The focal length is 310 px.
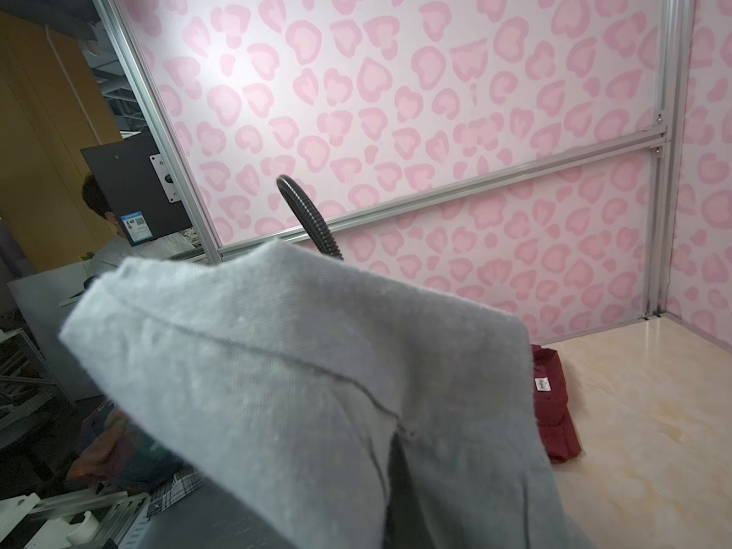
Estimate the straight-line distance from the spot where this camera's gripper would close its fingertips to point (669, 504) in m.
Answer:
0.57

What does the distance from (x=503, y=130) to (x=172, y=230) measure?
0.86 metres

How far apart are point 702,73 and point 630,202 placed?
0.24 meters

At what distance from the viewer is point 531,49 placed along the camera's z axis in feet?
2.01

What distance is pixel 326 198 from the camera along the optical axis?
0.72 meters

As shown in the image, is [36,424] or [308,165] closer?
[308,165]

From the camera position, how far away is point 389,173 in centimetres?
69.9

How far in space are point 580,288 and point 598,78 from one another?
0.45 metres

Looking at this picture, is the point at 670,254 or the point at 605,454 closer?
the point at 605,454

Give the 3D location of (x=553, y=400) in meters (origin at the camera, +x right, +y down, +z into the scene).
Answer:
(0.332, 0.210, 0.536)

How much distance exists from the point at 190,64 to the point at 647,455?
3.412 ft

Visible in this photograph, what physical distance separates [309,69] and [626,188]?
2.447 feet

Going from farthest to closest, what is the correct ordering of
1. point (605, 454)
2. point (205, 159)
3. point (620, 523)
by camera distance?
point (205, 159) → point (605, 454) → point (620, 523)

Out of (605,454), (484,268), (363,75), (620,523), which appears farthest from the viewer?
(484,268)

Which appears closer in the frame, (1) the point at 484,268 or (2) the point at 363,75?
(2) the point at 363,75

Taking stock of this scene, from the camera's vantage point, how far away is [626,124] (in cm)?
64.7

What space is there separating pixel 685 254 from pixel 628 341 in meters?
0.22

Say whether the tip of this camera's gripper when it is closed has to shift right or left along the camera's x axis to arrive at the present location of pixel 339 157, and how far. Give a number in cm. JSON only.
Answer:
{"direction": "left", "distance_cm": 5.9}

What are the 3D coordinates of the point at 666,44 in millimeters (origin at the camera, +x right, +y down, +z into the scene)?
(587, -421, 587)

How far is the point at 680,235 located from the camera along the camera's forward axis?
2.207 feet

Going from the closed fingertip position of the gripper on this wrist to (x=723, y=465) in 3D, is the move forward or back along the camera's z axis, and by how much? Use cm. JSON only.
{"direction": "forward", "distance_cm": 33.1}

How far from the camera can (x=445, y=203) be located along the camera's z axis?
71.7cm

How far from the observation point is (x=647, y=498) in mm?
416

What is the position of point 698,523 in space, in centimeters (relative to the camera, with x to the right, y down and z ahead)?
(42.6, 29.7, 38.0)

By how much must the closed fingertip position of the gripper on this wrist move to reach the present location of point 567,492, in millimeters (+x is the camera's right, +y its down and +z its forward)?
(301, 255, 356)

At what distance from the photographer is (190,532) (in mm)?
553

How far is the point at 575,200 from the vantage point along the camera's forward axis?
2.312 feet
